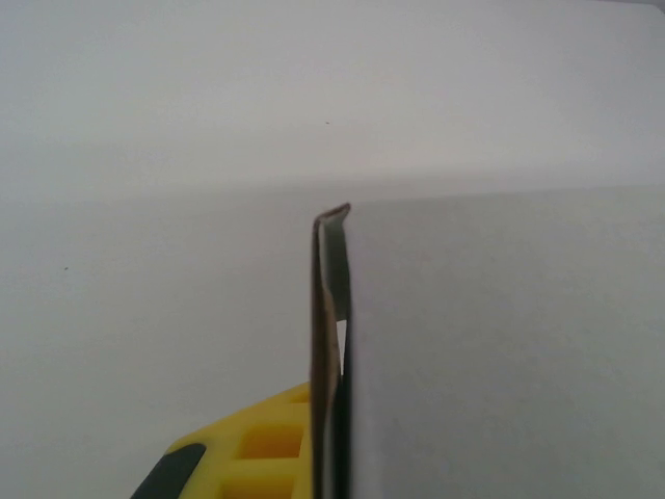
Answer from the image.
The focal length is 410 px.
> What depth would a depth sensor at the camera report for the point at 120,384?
The camera is 0.197 m from the point at 120,384.
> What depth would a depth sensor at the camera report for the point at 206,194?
The camera is 0.266 m from the point at 206,194.
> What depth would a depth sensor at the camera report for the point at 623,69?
The camera is 0.486 m from the point at 623,69.
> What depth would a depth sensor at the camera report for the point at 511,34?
The camera is 0.473 m from the point at 511,34.
